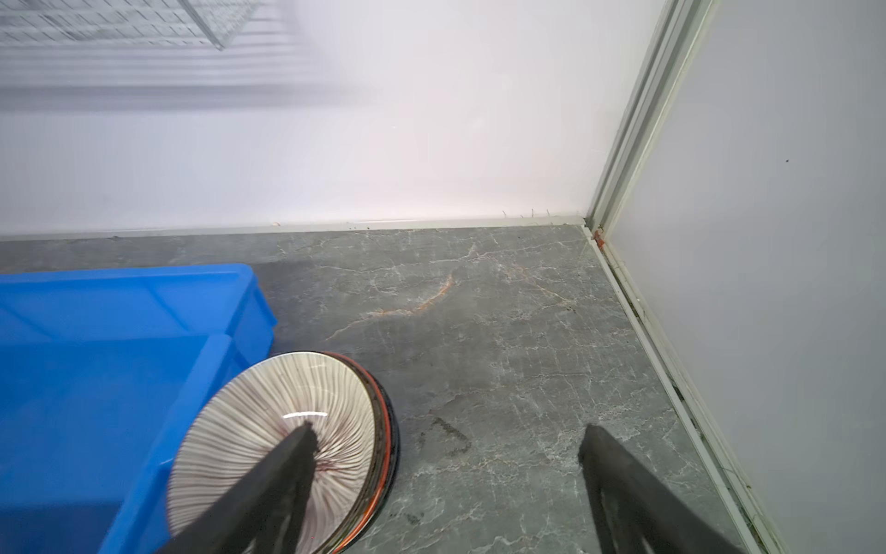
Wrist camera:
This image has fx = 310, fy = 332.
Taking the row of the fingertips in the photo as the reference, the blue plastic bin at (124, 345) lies above it.
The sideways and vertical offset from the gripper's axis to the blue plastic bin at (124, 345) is 360 millimetres left and 143 millimetres down.
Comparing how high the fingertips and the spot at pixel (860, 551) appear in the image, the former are higher.
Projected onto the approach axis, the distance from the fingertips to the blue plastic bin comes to 216 millimetres.
